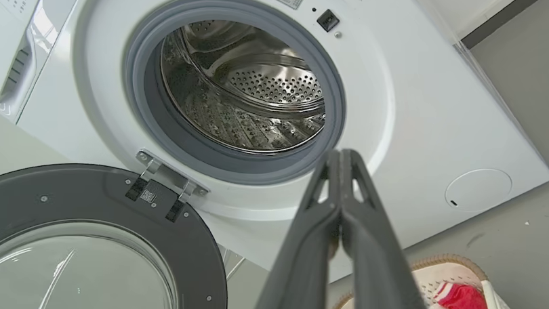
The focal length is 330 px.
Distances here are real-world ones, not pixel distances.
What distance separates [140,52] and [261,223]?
0.380 m

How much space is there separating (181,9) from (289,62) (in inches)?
17.65

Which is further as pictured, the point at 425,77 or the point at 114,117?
the point at 114,117

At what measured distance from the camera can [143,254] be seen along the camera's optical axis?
0.585 m

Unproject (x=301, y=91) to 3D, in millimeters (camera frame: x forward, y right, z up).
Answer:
(919, 73, 175)

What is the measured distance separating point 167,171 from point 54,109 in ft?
0.646

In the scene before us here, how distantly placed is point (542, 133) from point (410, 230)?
1.096 ft

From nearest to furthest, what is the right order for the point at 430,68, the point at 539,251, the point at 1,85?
1. the point at 430,68
2. the point at 539,251
3. the point at 1,85

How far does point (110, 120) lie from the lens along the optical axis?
610 millimetres

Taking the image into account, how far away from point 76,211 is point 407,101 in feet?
1.696

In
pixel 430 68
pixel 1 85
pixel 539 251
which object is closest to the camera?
pixel 430 68

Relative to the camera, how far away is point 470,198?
0.554m

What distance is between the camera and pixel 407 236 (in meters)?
0.649

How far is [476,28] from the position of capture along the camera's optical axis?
88.3 cm

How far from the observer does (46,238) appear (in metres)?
0.529

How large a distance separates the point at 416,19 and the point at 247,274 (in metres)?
1.119

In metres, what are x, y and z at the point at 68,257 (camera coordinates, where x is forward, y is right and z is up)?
(0.539, -0.293, -0.147)

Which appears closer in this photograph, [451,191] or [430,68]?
[430,68]

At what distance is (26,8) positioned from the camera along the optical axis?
1.595 ft

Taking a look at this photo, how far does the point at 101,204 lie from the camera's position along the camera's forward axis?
1.892ft

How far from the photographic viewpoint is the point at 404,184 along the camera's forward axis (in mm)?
557

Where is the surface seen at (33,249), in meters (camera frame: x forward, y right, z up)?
(0.520, -0.329, -0.131)

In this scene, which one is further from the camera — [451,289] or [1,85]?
[1,85]
